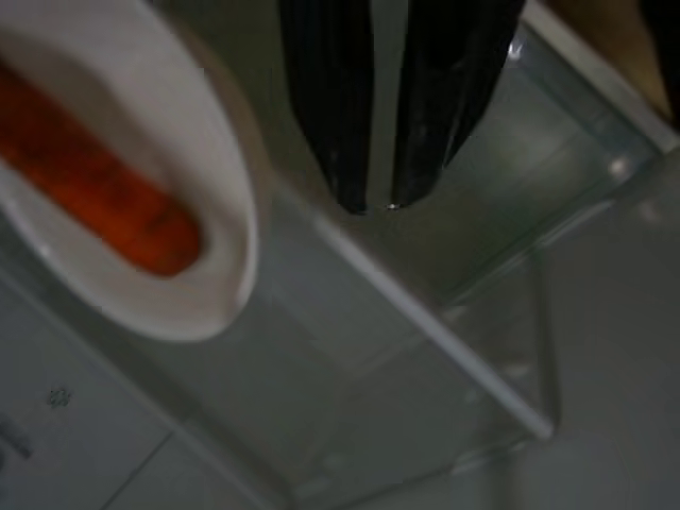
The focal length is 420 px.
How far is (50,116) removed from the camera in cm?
18.4

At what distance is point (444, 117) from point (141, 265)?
17.1 cm

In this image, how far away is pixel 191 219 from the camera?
0.666 ft

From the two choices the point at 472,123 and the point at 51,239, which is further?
the point at 51,239

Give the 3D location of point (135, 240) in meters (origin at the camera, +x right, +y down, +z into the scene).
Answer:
(-0.092, -0.010, 0.189)

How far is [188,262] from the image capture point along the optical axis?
8.06 inches

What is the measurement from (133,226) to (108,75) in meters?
0.07

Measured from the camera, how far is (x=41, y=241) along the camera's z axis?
0.22 m

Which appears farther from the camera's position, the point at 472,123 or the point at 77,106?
the point at 77,106

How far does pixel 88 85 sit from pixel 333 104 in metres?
0.17

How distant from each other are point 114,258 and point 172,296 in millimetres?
45

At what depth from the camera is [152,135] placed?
0.631 ft

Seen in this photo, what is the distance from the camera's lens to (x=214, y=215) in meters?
0.20

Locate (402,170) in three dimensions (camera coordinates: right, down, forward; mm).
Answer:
(12, -18, 82)

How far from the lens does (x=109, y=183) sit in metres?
0.19

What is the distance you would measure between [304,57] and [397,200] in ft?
0.12

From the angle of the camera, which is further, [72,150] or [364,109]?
[72,150]

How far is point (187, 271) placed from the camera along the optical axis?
0.689ft

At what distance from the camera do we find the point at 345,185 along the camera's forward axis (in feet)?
0.29

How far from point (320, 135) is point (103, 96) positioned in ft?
0.52

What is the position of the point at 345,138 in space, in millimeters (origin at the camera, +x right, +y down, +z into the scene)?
(1, -23, 76)
